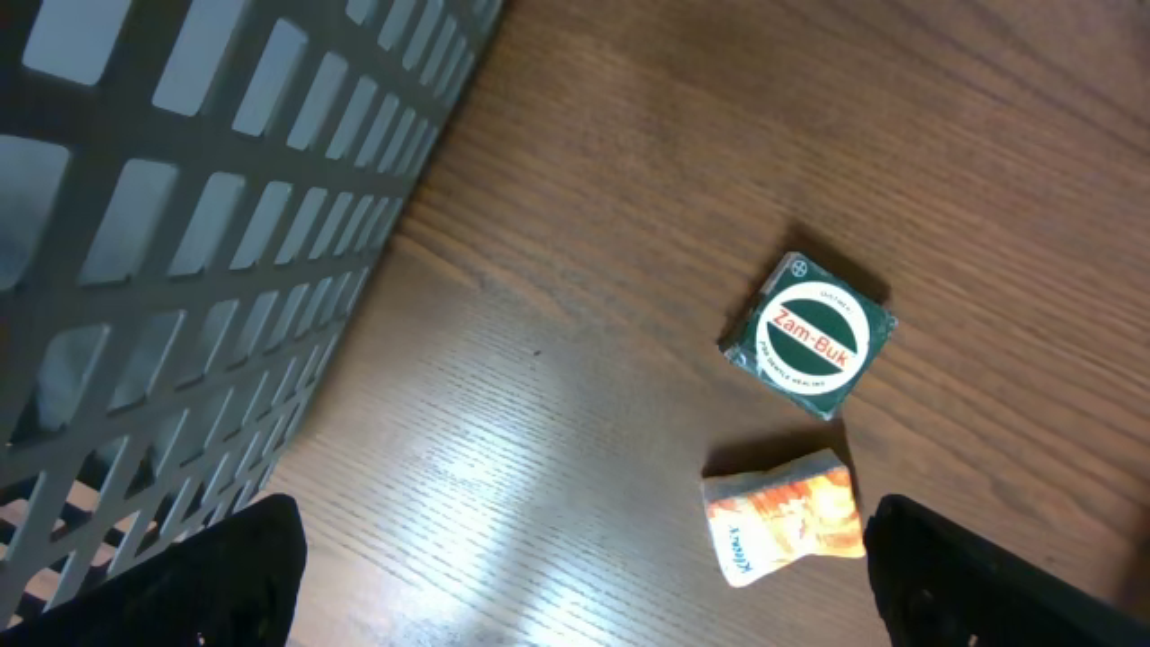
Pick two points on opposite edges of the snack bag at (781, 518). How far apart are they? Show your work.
Physical size: about 7.2 cm
Edge pixels: (713, 535), (854, 500)
Size in the image = sqrt((854 - 713)^2 + (535 - 500)^2) = 145 px
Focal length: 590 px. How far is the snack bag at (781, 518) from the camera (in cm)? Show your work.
Depth = focal length * physical size / size in the image = 590 * 7.2 / 145 = 29.3 cm
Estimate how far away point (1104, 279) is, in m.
0.299
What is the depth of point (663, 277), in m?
0.314
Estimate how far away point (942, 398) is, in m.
0.311
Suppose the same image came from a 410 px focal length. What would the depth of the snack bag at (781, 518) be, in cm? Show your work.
Depth = focal length * physical size / size in the image = 410 * 7.2 / 145 = 20.4 cm
